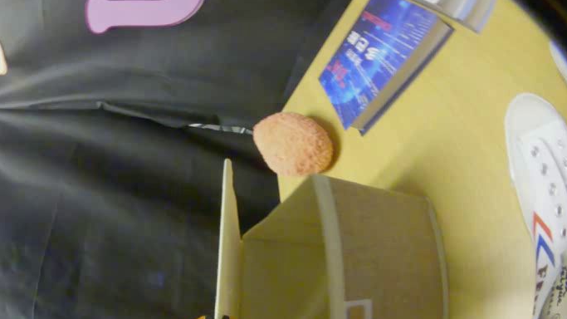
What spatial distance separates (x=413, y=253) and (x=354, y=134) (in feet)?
0.93

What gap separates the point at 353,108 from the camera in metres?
0.42

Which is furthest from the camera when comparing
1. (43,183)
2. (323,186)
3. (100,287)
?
(43,183)

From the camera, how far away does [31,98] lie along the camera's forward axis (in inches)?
24.43

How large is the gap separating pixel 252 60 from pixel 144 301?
0.76m

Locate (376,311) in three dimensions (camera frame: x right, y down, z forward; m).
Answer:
(0.081, 0.126, 0.172)

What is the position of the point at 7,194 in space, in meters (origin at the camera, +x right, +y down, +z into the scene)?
(-0.787, 0.064, 0.483)

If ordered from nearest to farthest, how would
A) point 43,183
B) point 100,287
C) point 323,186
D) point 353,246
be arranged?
point 353,246, point 323,186, point 100,287, point 43,183

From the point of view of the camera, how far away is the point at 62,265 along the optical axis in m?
0.46

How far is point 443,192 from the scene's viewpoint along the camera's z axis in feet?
0.94

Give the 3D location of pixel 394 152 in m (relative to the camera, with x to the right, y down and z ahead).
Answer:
(0.163, -0.019, 0.377)

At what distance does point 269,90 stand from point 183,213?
465 millimetres

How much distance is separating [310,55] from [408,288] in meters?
0.67

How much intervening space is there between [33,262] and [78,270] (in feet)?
0.48

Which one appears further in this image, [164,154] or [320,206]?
[164,154]

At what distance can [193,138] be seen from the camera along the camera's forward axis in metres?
0.80

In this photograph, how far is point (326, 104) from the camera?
0.57 m

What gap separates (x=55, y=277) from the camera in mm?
431

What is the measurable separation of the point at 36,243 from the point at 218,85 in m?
0.72

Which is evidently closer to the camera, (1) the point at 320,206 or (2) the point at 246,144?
(1) the point at 320,206

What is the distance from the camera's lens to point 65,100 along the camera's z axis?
672mm

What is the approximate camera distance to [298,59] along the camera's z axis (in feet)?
2.32

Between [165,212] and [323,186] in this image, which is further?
[165,212]
